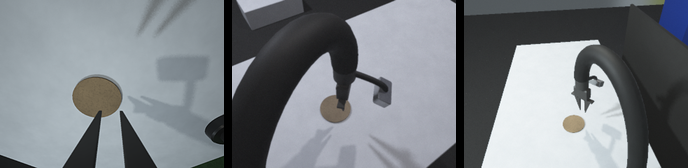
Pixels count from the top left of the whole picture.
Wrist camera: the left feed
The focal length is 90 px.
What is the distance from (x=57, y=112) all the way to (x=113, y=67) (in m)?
0.157

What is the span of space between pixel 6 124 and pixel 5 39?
0.198m

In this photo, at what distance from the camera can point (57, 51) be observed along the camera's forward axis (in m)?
0.149

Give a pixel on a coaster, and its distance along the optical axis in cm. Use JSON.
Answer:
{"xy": [96, 96], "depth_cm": 18.4}

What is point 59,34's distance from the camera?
13.8cm

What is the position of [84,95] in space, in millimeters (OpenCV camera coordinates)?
(-53, 22, 182)

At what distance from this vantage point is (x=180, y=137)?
9.95 inches

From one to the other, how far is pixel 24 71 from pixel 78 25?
123mm

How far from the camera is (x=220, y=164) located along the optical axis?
0.341 meters

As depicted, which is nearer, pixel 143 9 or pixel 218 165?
pixel 143 9

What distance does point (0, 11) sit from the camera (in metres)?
0.125

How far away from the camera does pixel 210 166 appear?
1.160 ft

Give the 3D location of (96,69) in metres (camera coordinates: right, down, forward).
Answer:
(-0.028, -0.025, 0.163)

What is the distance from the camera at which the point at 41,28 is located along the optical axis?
13.4 centimetres

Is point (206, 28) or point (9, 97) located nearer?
point (206, 28)

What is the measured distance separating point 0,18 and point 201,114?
396mm

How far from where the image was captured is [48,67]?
0.160 m
